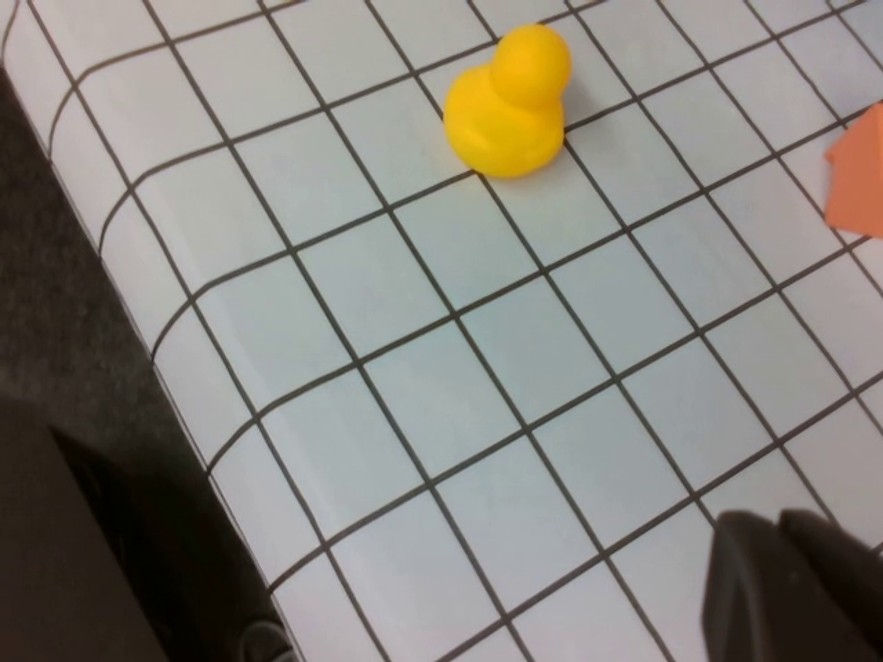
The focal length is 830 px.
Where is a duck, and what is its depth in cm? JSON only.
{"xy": [509, 104], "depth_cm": 30.5}
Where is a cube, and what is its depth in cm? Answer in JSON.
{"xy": [861, 171], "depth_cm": 30.8}
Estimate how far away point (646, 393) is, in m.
0.290
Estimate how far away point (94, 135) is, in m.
0.315
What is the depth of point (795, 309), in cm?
31.1
